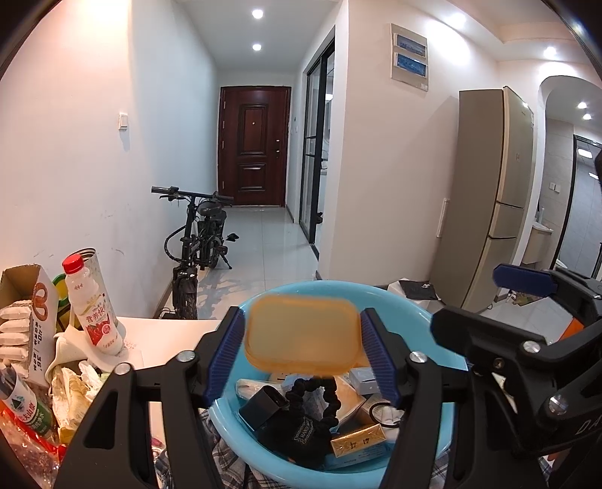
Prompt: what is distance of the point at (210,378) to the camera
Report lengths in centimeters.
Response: 6.7 centimeters.

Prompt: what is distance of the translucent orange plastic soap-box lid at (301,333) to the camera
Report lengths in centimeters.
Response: 10.5 centimeters.

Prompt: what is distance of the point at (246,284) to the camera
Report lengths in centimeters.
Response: 186.2 centimeters.

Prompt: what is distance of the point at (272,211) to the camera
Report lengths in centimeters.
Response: 379.2 centimeters.

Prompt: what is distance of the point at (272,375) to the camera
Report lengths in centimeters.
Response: 30.4 centimeters.

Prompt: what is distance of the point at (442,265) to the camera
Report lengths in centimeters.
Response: 163.9 centimeters.

